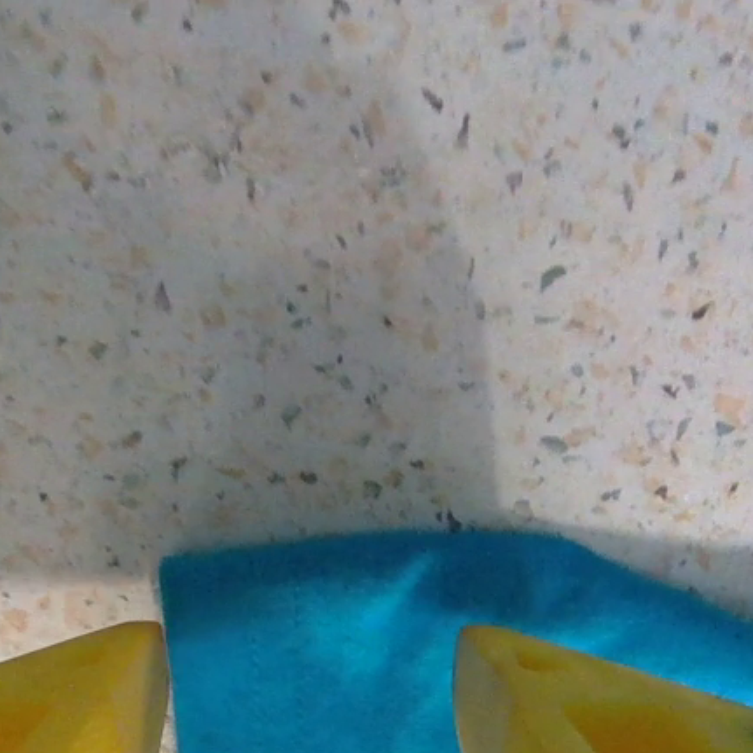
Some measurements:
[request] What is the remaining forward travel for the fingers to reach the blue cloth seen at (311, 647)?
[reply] 11 mm
